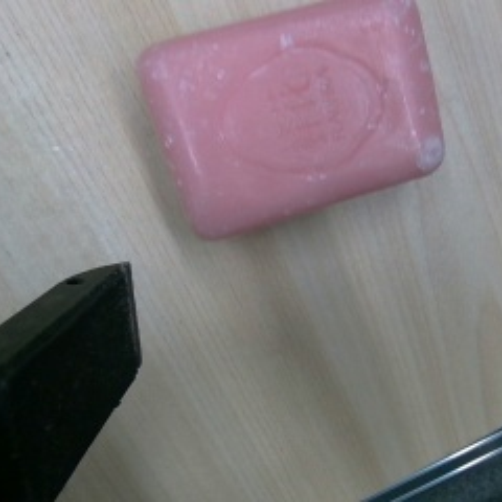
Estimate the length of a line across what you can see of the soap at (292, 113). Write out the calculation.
Physical size ≈ 7.3 cm
Edges: (163, 146), (431, 79)
Size in pixels = √((431 - 163)² + (146 - 79)²) = 276 px
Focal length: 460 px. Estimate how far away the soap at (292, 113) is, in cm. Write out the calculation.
Depth = focal length × physical size / size in pixels = 460 × 7.3 / 276 = 12.2 cm
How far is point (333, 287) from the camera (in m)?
0.161
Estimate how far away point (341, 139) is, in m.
0.121
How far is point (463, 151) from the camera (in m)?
0.159
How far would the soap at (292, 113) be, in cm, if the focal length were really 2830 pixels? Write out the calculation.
Depth = focal length × physical size / size in pixels = 2830 × 7.3 / 276 = 74.9 cm
